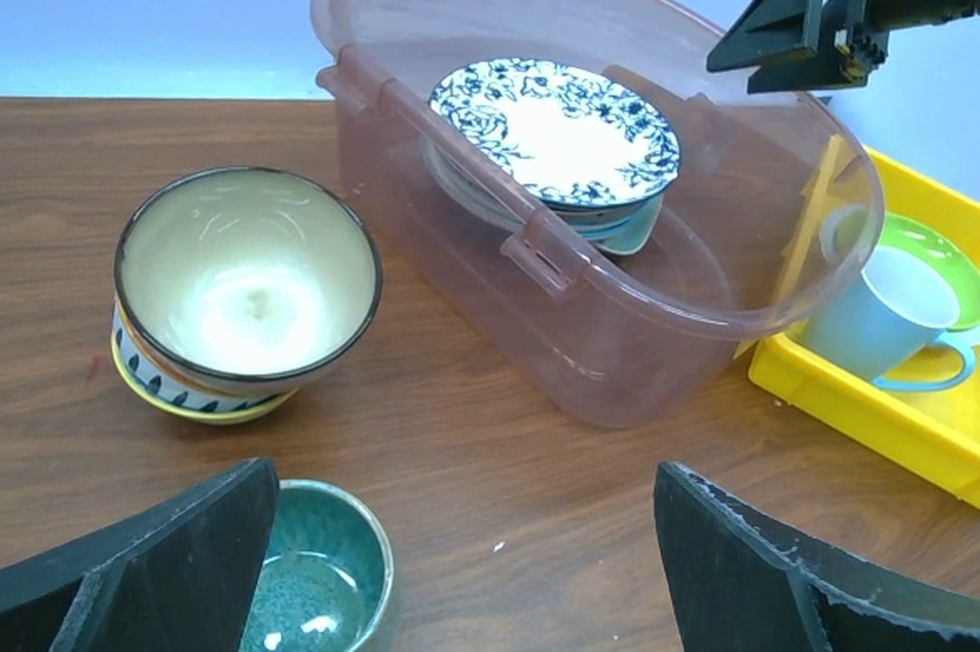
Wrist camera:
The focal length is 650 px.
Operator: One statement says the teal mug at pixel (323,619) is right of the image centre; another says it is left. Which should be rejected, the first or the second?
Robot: the first
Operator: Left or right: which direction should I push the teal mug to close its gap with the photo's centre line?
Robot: right
